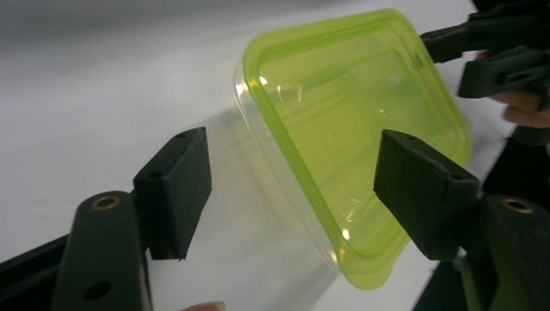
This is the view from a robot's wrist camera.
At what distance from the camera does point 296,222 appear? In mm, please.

Depth: 158 mm.

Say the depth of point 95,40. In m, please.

The depth is 0.127 m.

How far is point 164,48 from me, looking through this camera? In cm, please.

About 14.4 cm.

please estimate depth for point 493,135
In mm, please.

Roughly 338 mm.

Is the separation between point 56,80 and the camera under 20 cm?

Yes.

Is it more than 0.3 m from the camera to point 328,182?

No.

